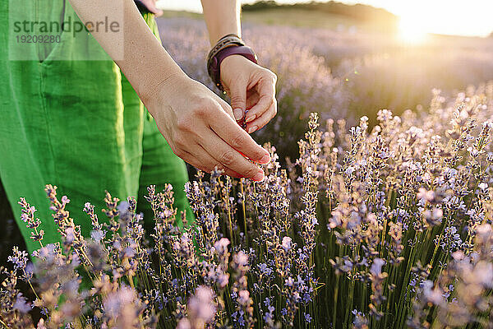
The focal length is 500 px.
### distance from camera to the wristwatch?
about 62.7 centimeters

